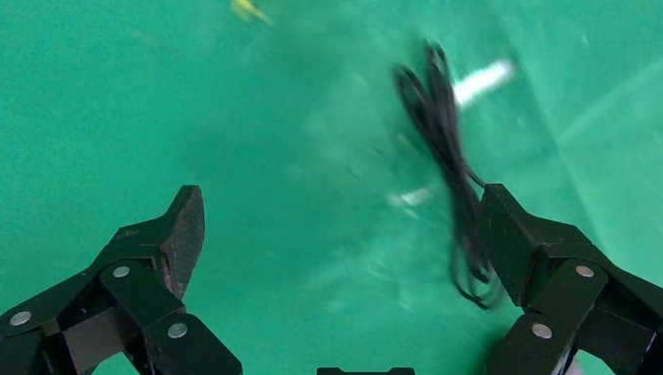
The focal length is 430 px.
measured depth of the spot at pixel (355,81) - 24.8 cm.
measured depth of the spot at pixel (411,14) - 25.4 cm.
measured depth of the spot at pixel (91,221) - 21.9 cm.
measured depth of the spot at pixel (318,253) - 24.1 cm.
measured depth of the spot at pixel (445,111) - 25.3 cm.
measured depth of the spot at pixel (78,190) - 21.8 cm.
